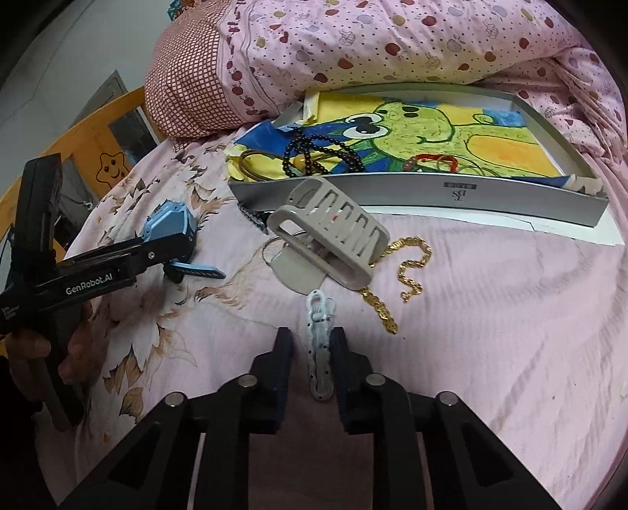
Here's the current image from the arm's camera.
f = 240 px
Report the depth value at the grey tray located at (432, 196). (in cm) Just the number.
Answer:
14.3
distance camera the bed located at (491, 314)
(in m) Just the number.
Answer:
0.100
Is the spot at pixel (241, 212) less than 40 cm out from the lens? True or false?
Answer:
True.
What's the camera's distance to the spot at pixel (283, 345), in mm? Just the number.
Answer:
105
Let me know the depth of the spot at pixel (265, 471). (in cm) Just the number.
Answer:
8.3
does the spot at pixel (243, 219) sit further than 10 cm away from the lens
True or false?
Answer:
True.
